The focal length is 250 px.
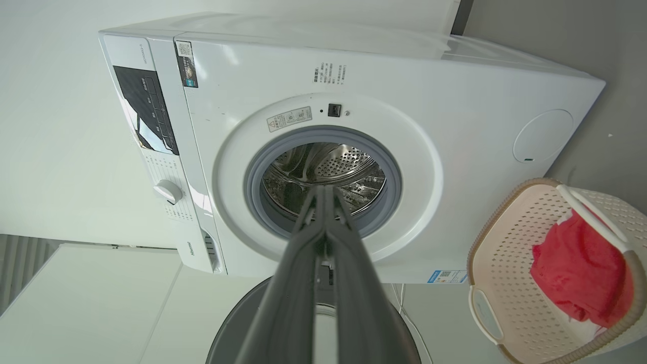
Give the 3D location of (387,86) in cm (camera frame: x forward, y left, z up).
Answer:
(39.3, -10.5, 14.7)

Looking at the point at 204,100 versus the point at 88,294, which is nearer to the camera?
the point at 204,100

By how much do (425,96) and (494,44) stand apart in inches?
18.26

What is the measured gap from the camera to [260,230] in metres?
0.62

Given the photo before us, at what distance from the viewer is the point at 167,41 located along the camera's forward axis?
0.35 meters

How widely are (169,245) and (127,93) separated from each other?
1379 millimetres

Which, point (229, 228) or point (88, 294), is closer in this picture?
point (229, 228)

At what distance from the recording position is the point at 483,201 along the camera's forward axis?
54.4cm

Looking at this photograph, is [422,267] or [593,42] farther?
[422,267]

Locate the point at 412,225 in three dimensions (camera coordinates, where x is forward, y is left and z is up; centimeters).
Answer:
(60.6, -22.2, -11.3)

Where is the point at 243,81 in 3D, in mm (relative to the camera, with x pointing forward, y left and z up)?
(387, 121, 153)

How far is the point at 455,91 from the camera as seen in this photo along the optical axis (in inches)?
15.75

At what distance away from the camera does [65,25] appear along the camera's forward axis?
83.8cm

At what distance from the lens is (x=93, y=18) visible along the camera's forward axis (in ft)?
2.72

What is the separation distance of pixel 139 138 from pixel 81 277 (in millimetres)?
1522

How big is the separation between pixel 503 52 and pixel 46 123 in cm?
172.1

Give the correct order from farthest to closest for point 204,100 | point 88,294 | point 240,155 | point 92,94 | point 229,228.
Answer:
point 88,294 → point 92,94 → point 229,228 → point 240,155 → point 204,100

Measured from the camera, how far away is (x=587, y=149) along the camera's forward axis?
0.45m

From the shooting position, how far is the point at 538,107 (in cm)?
41.9

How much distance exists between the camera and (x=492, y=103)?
41.3 centimetres

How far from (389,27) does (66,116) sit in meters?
1.38

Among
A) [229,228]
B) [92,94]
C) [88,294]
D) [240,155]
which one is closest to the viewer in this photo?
[240,155]

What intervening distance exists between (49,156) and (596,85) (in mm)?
1960
